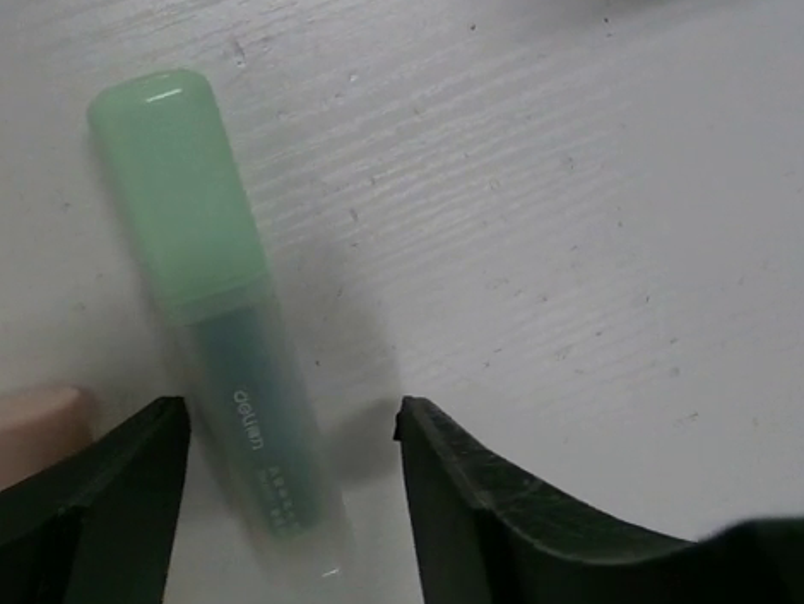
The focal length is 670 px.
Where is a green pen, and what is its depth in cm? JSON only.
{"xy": [156, 125], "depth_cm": 13.5}
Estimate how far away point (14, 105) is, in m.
0.130
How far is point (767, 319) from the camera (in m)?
0.167
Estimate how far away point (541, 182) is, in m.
0.149
